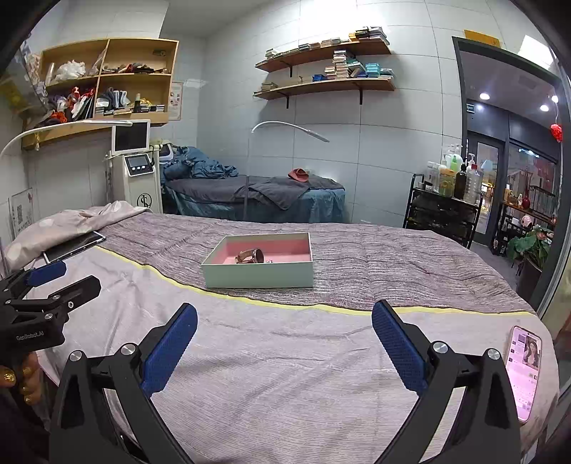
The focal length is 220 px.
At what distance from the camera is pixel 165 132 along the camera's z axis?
2334 millimetres

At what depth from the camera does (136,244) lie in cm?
52.9

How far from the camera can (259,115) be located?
1893 mm

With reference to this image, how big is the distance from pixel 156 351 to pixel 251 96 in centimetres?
241.1

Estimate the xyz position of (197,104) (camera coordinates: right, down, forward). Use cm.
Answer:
(-125.1, -194.7, 250.9)

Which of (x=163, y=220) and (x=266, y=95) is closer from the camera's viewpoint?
(x=163, y=220)

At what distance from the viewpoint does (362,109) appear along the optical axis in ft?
4.25

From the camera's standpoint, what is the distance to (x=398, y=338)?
80mm

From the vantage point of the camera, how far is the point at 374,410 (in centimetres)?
14.7

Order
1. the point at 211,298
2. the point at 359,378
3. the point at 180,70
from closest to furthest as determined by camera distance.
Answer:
the point at 359,378 < the point at 211,298 < the point at 180,70

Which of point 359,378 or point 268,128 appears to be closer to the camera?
point 359,378

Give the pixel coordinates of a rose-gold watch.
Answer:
(250, 256)

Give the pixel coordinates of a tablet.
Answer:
[73,246]

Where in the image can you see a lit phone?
(523, 371)

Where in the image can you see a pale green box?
(259,275)

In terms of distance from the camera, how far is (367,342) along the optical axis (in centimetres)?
23.2

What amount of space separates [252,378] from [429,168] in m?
1.15

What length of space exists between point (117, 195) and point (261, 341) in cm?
167.4

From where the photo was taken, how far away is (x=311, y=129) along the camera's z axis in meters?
1.60

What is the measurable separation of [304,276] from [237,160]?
218.9 cm

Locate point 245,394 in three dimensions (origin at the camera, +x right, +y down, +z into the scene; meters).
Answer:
(-0.040, 0.154, 0.177)
